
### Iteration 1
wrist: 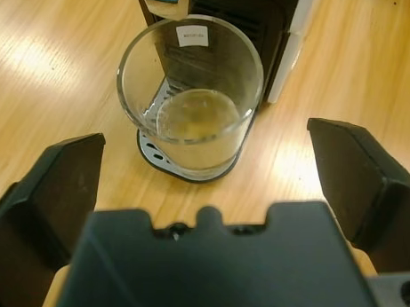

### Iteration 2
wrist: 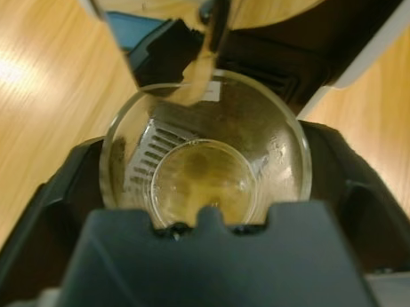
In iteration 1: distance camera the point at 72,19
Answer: Maybe 28.3 centimetres.
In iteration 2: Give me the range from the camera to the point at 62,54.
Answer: 23.2 centimetres or so.
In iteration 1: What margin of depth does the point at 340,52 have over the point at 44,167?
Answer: By about 17.6 centimetres.
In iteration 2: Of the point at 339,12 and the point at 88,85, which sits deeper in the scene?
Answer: It would be the point at 88,85.
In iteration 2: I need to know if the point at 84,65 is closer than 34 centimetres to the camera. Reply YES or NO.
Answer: YES
